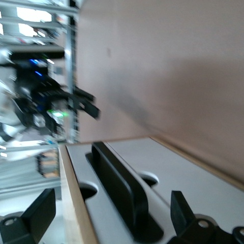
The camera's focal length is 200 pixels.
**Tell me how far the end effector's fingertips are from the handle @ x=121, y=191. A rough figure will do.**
1 inch

